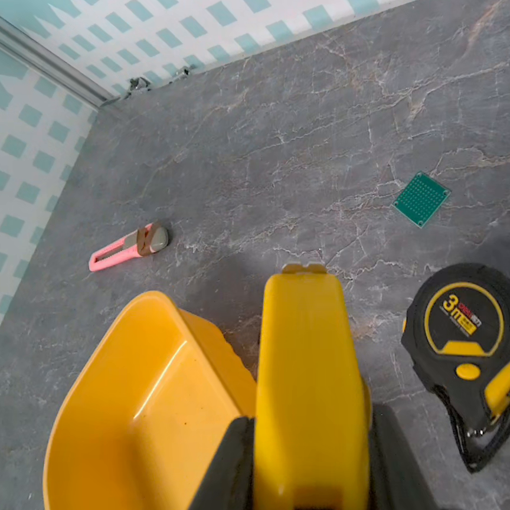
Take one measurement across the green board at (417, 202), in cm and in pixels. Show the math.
Real span: about 3.0 cm
Endpoints: (406, 216), (434, 181)
Apparent span = sqrt((434 - 406)^2 + (216 - 181)^2) = 45 px
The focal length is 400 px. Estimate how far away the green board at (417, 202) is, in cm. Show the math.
Depth = focal length * real span / apparent span = 400 * 3.0 / 45 = 26.7 cm
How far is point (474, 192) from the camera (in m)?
0.257
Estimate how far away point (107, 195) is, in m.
0.590
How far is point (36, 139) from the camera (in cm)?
72.0
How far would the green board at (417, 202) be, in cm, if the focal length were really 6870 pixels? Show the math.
Depth = focal length * real span / apparent span = 6870 * 3.0 / 45 = 458.0 cm
